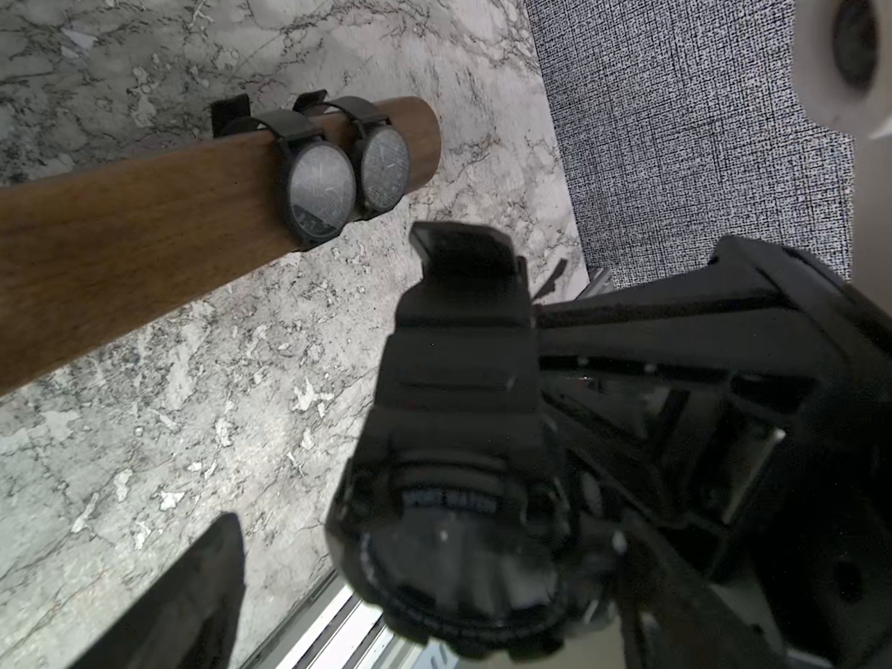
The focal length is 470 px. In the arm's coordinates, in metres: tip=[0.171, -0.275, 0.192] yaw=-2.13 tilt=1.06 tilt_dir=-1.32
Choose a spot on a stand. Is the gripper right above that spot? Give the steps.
Stand: pixel (63, 263)
Going straight down, the gripper lands at: (419, 533)
Offset right in the image ≈ -0.045 m
Offset up in the image ≈ 0.059 m
Image right, in the arm's axes = (cos(yaw), sin(yaw)) = (cos(-2.13), sin(-2.13)) = (-0.531, -0.848)
Image up, in the arm's axes = (-sin(yaw), cos(yaw)) = (0.848, -0.531)
Move = offset right × image right + offset up × image up = -0.045 × (-0.531, -0.848) + 0.059 × (0.848, -0.531) = (0.074, 0.007) m
Goal = tip + move = (0.171, -0.275) + (0.074, 0.007) = (0.245, -0.268) m
Length of the move = √(0.074² + 0.007²) = 0.074 m
Lined up (within 0.02 m)? 0.074 ≥ 0.02, so no
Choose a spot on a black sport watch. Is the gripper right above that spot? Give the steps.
Black sport watch: pixel (460, 537)
Going straight down, the gripper lands at: (419, 533)
Offset right in the image ≈ -0.014 m, after correcting for the viewing angle (in raw pixels, the point is right of the landing spot)
Offset up in the image ≈ 0.007 m
Image right, in the arm's axes = (cos(yaw), sin(yaw)) = (cos(-2.13), sin(-2.13)) = (-0.531, -0.848)
Image up, in the arm's axes = (-sin(yaw), cos(yaw)) = (0.848, -0.531)
Move = offset right × image right + offset up × image up = -0.014 × (-0.531, -0.848) + 0.007 × (0.848, -0.531) = (0.013, 0.008) m
Goal = tip + move = (0.171, -0.275) + (0.013, 0.008) = (0.184, -0.267) m
Length of the move = √(0.013² + 0.008²) = 0.015 m
Lined up (within 0.02 m)? 0.015 < 0.02, so yes
